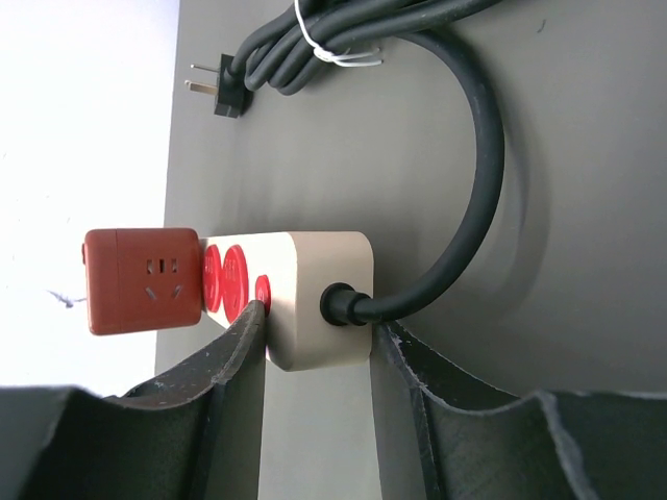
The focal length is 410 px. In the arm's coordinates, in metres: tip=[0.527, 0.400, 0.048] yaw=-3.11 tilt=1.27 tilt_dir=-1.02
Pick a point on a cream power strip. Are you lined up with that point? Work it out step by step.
Cream power strip: at (313, 276)
Spot straight below the gripper: (377, 307)
Gap right in the picture ≈ 0.024 m (measured in the arm's xy plane; from this camera angle, the point appears left of the landing spot)
Gap up in the picture ≈ 0.010 m
Picture right, in the arm's axes = (cos(yaw), sin(yaw)) = (cos(-3.11), sin(-3.11)) = (-1.000, -0.032)
Picture up, in the arm's axes = (-sin(yaw), cos(yaw)) = (0.032, -1.000)
Move = gap right * picture right + gap up * picture up = 0.024 * (-1.000, -0.032) + 0.010 * (0.032, -1.000) = (-0.024, -0.011) m
New position = tip + move = (0.527, 0.400) + (-0.024, -0.011) = (0.503, 0.389) m
Distance to move = sqrt((-0.024)^2 + (-0.011)^2) = 0.026 m
Lined up (within 0.02 m)? 0.026 >= 0.02, so no
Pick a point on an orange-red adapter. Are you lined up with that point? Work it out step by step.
Orange-red adapter: at (141, 279)
Spot straight below the gripper: (377, 307)
Gap right in the picture ≈ -0.104 m
Gap up in the picture ≈ 0.012 m
Picture right, in the arm's axes = (cos(yaw), sin(yaw)) = (cos(-3.11), sin(-3.11)) = (-1.000, -0.032)
Picture up, in the arm's axes = (-sin(yaw), cos(yaw)) = (0.032, -1.000)
Move = gap right * picture right + gap up * picture up = -0.104 * (-1.000, -0.032) + 0.012 * (0.032, -1.000) = (0.104, -0.009) m
New position = tip + move = (0.527, 0.400) + (0.104, -0.009) = (0.631, 0.391) m
Distance to move = sqrt(0.104^2 + (-0.009)^2) = 0.104 m
Lined up (within 0.02 m)? 0.104 >= 0.02, so no
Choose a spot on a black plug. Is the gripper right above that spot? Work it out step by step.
Black plug: at (221, 89)
Spot straight below the gripper: (377, 307)
Gap right in the picture ≈ -0.132 m
Gap up in the picture ≈ 0.142 m
Picture right, in the arm's axes = (cos(yaw), sin(yaw)) = (cos(-3.11), sin(-3.11)) = (-1.000, -0.032)
Picture up, in the arm's axes = (-sin(yaw), cos(yaw)) = (0.032, -1.000)
Move = gap right * picture right + gap up * picture up = -0.132 * (-1.000, -0.032) + 0.142 * (0.032, -1.000) = (0.137, -0.138) m
New position = tip + move = (0.527, 0.400) + (0.137, -0.138) = (0.664, 0.262) m
Distance to move = sqrt(0.137^2 + (-0.138)^2) = 0.194 m
Lined up (within 0.02 m)? 0.194 >= 0.02, so no
